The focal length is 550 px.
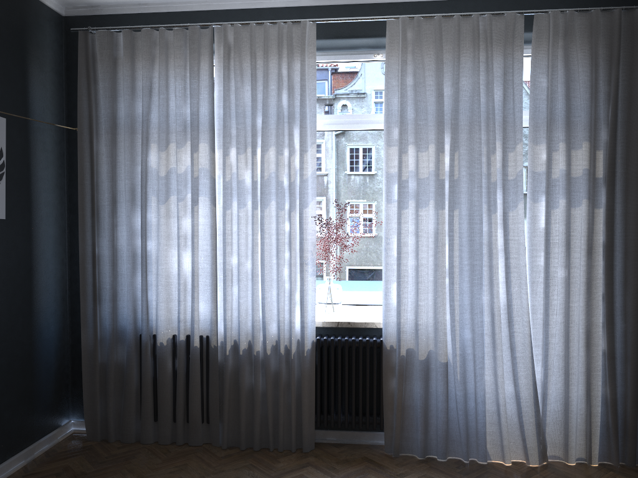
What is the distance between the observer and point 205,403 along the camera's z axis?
12.2ft

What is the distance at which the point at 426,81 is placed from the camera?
346 cm

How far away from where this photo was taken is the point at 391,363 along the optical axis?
354cm

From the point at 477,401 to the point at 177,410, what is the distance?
1957 millimetres

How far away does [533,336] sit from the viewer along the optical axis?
344 centimetres

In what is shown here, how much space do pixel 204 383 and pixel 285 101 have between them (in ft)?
6.37

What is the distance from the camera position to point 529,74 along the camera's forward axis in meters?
3.76

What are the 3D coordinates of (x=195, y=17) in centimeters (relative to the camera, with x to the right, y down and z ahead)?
(-84, -158, 377)

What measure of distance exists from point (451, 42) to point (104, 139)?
2.33 metres

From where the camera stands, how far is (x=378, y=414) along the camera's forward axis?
3.74 metres

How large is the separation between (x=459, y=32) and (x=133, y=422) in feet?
10.8

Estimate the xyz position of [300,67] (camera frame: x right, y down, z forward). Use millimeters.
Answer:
(-116, -1142, 3496)

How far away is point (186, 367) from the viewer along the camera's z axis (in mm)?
3709

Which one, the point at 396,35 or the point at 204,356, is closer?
the point at 396,35

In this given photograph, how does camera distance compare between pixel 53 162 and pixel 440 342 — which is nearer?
pixel 440 342

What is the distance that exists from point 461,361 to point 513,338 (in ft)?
1.12

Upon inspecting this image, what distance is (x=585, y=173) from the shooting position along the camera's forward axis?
338 cm

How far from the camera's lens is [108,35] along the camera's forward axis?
144 inches

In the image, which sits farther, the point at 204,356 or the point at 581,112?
the point at 204,356

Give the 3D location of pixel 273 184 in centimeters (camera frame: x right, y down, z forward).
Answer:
(-30, -41, 359)

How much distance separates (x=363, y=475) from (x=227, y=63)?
268 centimetres
